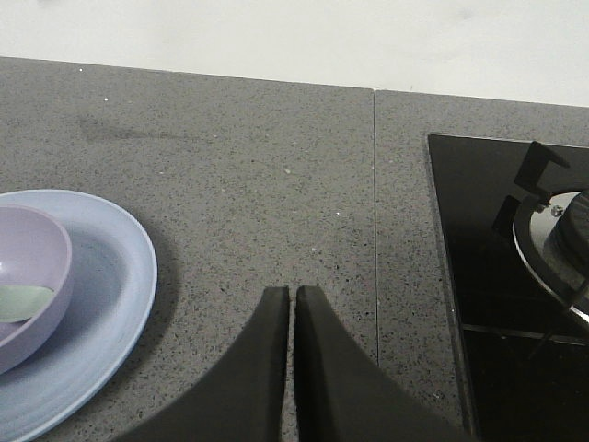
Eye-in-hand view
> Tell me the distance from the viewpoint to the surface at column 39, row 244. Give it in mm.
356mm
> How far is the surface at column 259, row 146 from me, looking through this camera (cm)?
50.8cm
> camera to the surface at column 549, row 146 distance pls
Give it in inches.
20.3in
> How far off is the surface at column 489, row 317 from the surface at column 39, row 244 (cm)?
35.0cm
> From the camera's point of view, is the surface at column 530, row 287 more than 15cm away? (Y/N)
Y
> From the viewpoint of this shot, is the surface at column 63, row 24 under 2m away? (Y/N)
Y
